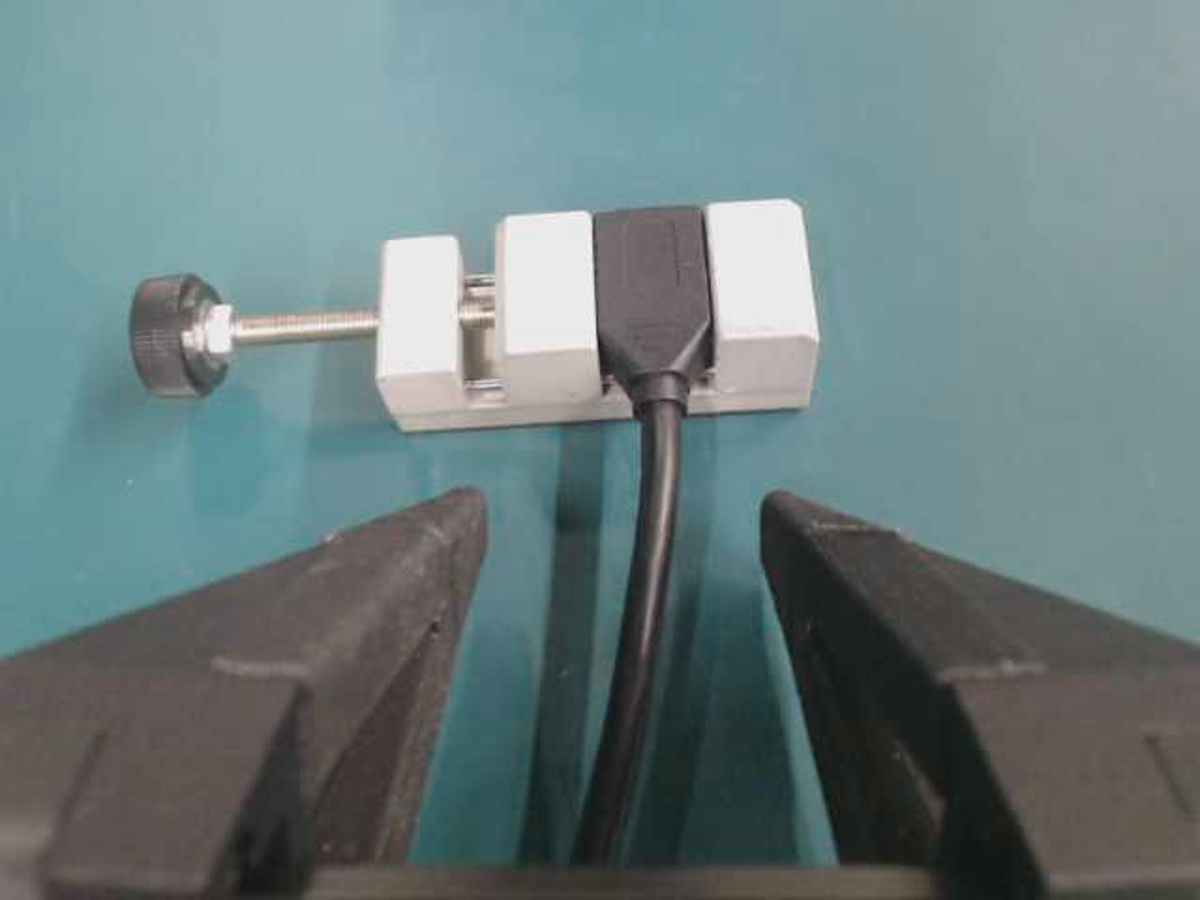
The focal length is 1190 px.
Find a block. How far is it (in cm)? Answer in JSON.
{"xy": [760, 310], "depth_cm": 16.8}
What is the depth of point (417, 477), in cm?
18.3
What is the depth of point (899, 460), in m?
0.180
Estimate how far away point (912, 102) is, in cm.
21.2
